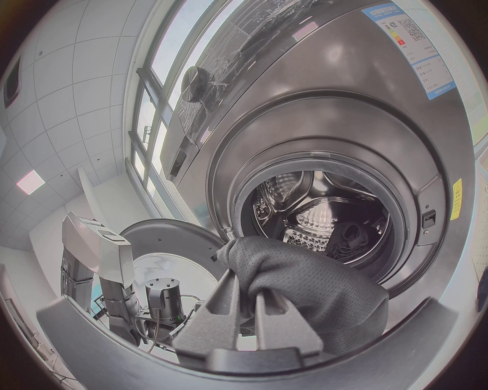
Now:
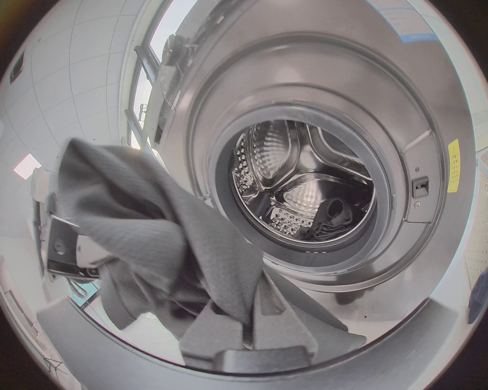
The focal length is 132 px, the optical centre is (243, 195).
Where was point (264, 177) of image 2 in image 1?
[276, 201]
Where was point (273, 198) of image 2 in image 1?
[285, 220]
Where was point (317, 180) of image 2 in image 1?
[329, 201]
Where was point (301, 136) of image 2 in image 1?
hidden
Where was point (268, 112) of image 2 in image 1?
[301, 163]
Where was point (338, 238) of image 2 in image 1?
[356, 259]
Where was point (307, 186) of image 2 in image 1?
[320, 208]
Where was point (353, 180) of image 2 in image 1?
[360, 198]
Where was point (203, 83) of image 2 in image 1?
[231, 127]
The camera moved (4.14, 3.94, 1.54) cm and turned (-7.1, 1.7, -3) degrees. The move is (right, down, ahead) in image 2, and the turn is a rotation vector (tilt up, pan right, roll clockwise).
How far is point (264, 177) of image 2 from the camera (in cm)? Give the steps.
Same point in image 1: (276, 201)
Lens distortion: small
With the camera's turn undone = (276, 201) rotated by (7.1, -1.7, 3) degrees = (272, 186)
Shift in y = 186 − 177 = 9 px, too small to triangulate
Depth by eye ≈ 56.3 cm
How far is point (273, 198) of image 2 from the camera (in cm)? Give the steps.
Same point in image 1: (285, 220)
Lens distortion: small
With the camera's turn undone = (285, 220) rotated by (7.1, -1.7, 3) degrees = (279, 205)
Shift in y = 205 − 198 = 7 px, too small to triangulate
Depth by eye ≈ 58.9 cm
